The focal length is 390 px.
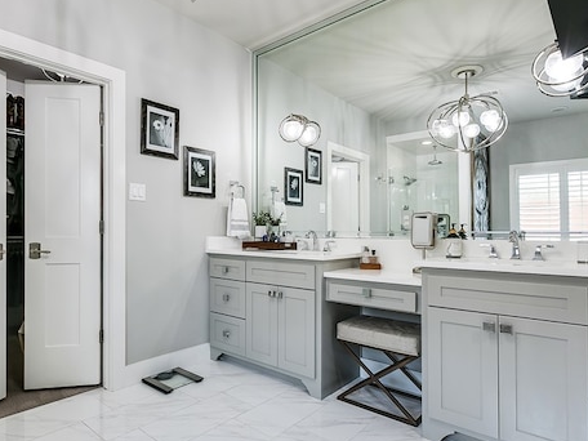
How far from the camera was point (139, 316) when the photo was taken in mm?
2649

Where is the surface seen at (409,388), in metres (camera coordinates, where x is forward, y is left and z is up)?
(2.60, -0.75, -1.11)

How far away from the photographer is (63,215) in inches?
97.2

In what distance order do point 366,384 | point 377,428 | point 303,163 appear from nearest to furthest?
point 377,428, point 366,384, point 303,163

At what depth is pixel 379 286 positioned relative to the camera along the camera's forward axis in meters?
2.26

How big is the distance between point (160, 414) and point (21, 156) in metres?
2.85

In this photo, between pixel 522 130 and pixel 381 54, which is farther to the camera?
pixel 381 54

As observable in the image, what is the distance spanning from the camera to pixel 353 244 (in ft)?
9.56

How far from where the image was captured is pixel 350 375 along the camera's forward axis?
268 centimetres

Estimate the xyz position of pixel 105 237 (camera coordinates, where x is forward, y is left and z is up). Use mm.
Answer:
(2528, 1295, -120)

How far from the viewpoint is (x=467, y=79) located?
2.45 metres

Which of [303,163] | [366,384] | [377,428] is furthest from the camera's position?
[303,163]

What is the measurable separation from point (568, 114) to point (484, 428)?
5.38 ft

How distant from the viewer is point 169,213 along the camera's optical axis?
2.86 m

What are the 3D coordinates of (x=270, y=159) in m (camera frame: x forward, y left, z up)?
(3.46, 0.23, 0.55)

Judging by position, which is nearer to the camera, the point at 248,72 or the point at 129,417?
the point at 129,417

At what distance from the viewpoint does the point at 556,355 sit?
1.68 meters

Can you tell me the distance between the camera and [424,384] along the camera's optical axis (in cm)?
201

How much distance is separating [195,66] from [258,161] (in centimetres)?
97

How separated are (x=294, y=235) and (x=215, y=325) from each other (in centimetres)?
99

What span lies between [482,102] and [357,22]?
1.13m

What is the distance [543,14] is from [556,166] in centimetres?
80

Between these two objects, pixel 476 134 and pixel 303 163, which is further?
pixel 303 163
